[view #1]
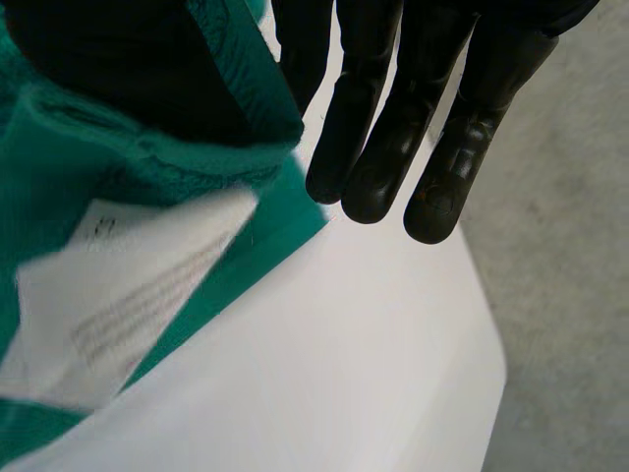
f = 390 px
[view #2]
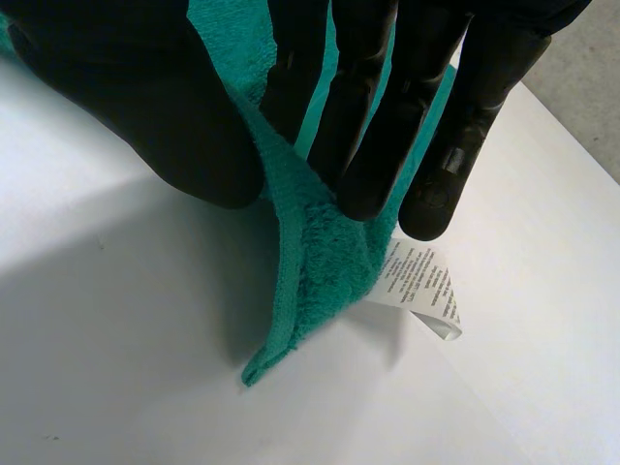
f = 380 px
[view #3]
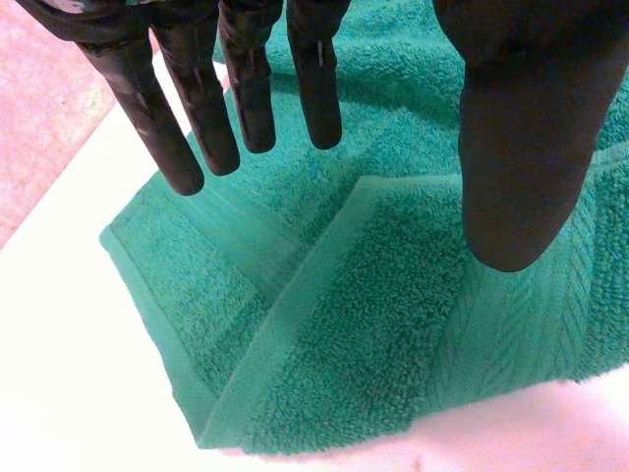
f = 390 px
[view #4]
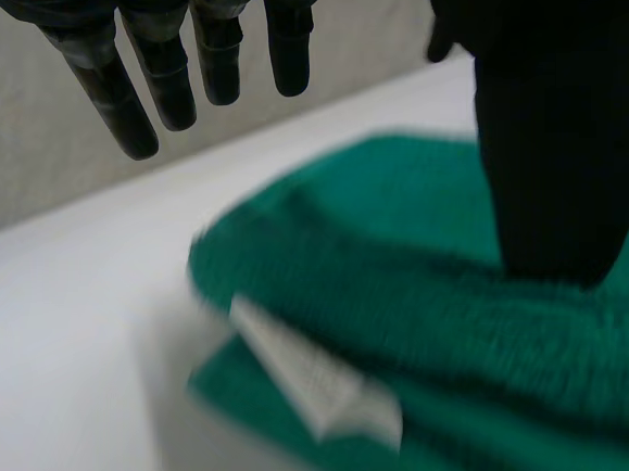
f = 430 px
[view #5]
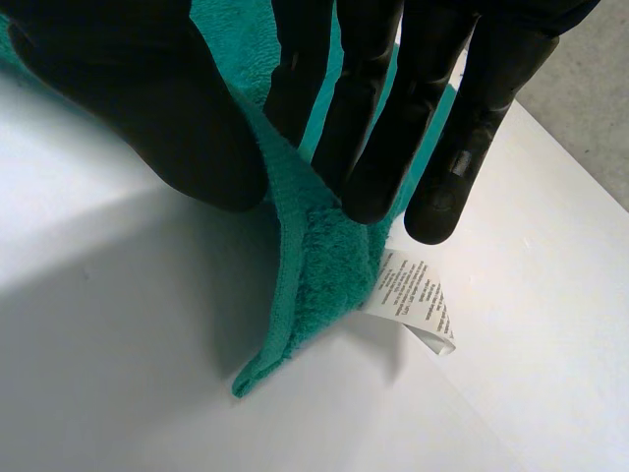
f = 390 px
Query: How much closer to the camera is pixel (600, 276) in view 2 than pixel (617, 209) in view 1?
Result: 6.4 in
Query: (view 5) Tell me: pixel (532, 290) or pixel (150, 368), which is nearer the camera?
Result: pixel (150, 368)
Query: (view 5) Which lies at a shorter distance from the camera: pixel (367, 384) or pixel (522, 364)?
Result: pixel (367, 384)
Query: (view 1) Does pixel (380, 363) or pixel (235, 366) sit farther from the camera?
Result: pixel (380, 363)
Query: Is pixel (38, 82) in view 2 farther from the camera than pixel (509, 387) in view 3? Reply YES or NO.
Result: YES
